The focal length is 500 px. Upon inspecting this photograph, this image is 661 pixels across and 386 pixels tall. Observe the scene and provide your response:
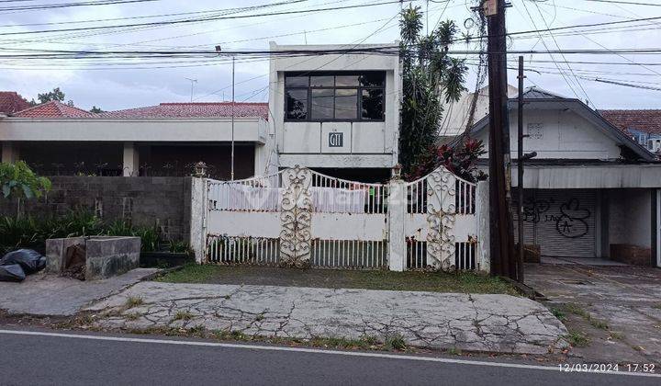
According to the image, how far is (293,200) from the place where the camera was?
10.7 m

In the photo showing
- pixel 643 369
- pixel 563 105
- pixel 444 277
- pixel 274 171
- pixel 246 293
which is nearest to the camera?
pixel 643 369

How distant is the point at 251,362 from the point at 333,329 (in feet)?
5.33

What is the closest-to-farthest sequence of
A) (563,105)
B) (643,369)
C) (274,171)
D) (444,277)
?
(643,369), (444,277), (563,105), (274,171)

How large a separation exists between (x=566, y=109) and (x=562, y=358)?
11504 mm

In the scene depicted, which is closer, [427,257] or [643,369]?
[643,369]

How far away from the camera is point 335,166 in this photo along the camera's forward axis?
18266 millimetres

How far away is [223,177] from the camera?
18734 millimetres

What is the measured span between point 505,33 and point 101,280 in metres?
8.86

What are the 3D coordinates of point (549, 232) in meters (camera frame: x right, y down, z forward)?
(6.96, 1.27, 16.03)

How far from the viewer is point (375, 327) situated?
22.2ft

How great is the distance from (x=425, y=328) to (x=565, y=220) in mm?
11173

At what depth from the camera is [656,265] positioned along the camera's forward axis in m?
13.8

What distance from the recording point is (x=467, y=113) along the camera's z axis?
86.4 feet

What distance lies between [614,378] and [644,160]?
12.0 m

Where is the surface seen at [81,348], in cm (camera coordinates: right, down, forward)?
(-284, 177, 574)

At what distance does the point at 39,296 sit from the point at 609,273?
1250cm

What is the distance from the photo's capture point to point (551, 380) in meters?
5.00

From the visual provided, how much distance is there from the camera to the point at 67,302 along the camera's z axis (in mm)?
7758

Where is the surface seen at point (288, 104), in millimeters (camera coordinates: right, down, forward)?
(-1553, -3293, 18734)

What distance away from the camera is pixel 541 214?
15977 mm

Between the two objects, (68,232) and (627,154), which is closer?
(68,232)

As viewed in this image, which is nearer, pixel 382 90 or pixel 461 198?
pixel 461 198
